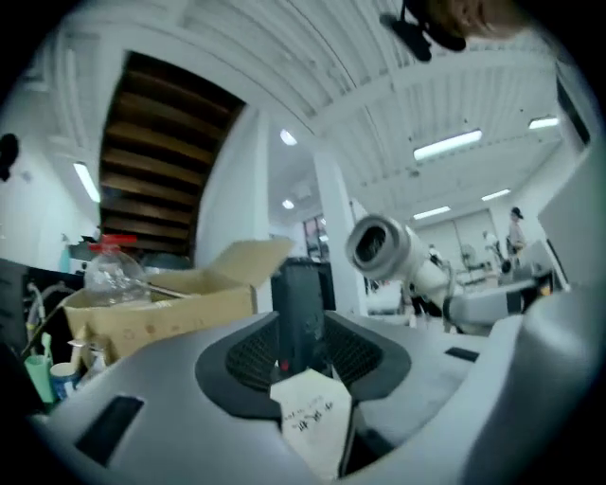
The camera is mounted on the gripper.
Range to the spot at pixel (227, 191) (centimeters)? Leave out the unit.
120.6
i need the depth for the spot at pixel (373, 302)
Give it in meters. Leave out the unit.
1.585
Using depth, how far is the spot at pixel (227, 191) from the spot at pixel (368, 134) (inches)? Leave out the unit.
79.1
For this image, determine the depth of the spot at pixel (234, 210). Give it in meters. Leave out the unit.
1.025
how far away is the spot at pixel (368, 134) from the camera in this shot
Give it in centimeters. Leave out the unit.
164.5
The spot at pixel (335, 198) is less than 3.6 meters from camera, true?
Yep.
